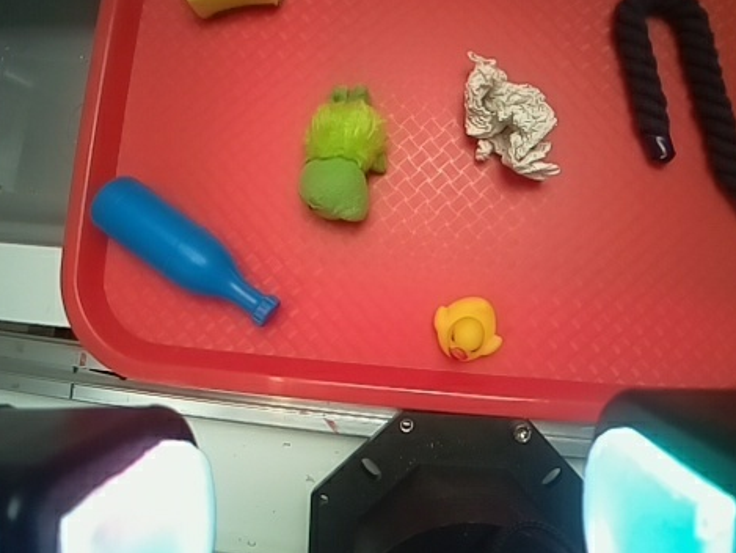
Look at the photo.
(1) How far from the surface at (300, 211) is the surface at (261, 10)?
Solution: 12.6 cm
(2) How far off is the surface at (261, 10) from whoever took this picture?
Solution: 30.0 cm
(3) Estimate, in the real 3D scene, the distance from the surface at (60, 234) to the surface at (231, 135).
Solution: 12.8 cm
(4) What's the depth of the surface at (582, 253) in this frame?
Solution: 28.3 cm
(5) Please tell me the depth of the surface at (60, 234) as seen from the camera.
Solution: 31.9 cm
(6) What's the camera depth reading for the surface at (300, 211)?
Solution: 29.2 cm
